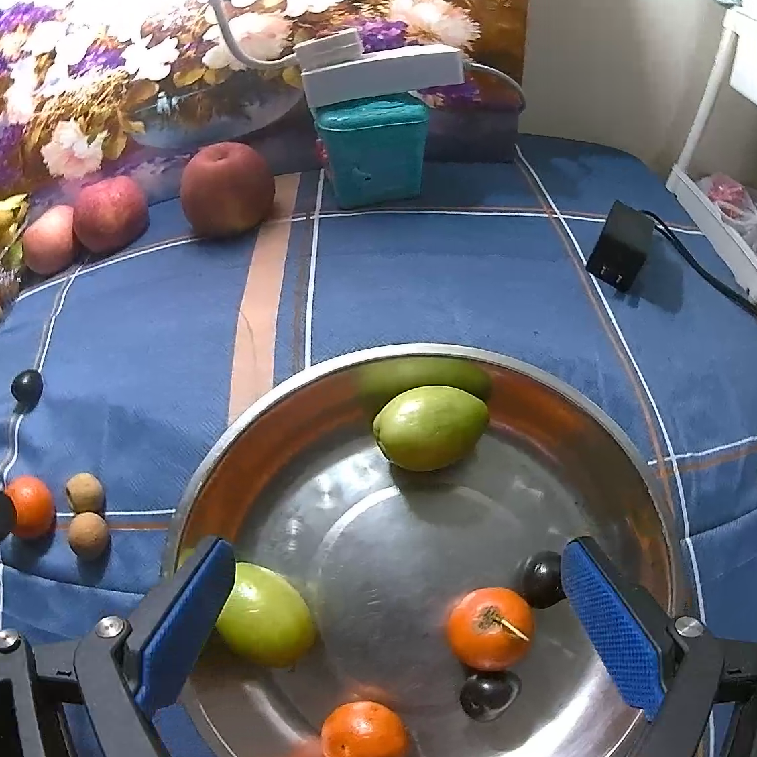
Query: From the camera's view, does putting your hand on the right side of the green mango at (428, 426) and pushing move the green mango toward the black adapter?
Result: no
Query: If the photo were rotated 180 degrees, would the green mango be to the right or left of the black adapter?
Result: right
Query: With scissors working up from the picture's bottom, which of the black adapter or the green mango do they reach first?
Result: the green mango
